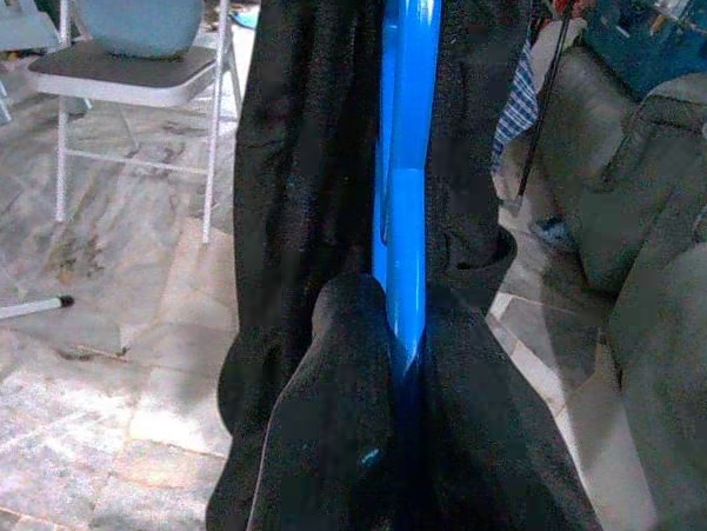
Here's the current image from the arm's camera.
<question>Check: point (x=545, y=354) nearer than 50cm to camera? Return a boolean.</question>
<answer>False</answer>
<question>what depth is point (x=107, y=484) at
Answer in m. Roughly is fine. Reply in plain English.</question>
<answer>Along the camera's viewing axis, point (x=107, y=484) is 0.79m out.</answer>
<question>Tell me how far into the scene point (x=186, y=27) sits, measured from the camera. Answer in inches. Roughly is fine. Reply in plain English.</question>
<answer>In this image, the depth of point (x=186, y=27) is roughly 45in.</answer>
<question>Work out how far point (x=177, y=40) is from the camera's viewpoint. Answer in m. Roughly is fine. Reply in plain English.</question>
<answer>In this image, the depth of point (x=177, y=40) is roughly 1.15m.</answer>
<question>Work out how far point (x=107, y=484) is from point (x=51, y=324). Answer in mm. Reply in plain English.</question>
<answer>The Euclidean distance from point (x=107, y=484) to point (x=51, y=324) measures 408mm.</answer>
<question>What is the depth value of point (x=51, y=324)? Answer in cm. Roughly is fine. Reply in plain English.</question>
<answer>The distance between the lens and point (x=51, y=324) is 102cm.</answer>
